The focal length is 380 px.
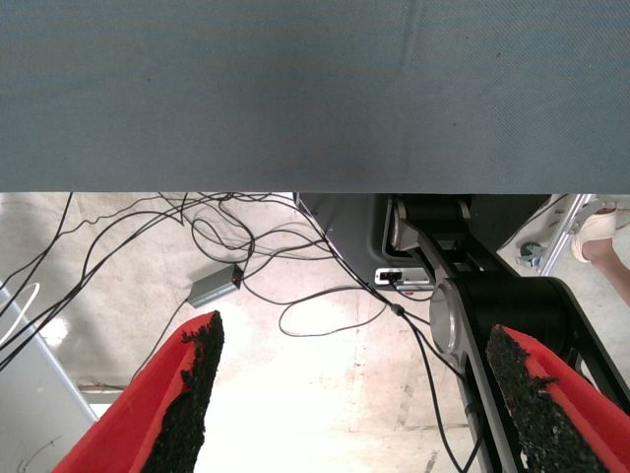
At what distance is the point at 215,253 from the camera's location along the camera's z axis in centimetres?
140.2

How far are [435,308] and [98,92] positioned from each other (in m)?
0.53

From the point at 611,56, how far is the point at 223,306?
1532mm

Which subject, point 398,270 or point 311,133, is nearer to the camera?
point 311,133

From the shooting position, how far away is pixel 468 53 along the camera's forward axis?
0.18 metres

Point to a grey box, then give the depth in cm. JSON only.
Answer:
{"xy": [215, 288], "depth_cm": 139.0}

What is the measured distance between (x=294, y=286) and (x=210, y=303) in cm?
32.6

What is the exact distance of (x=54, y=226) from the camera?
1.31 meters

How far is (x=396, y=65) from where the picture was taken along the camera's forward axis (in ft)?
0.61

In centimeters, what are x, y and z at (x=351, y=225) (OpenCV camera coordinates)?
(7.3, -3.8, 93.8)

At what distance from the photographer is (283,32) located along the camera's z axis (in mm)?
175

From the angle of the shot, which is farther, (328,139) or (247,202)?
(247,202)

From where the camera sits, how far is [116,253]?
1.40 meters

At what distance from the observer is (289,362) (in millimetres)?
1804

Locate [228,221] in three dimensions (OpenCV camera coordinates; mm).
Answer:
(-320, -66, 1317)

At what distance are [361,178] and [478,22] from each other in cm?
9.4

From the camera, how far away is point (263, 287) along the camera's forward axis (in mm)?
1511
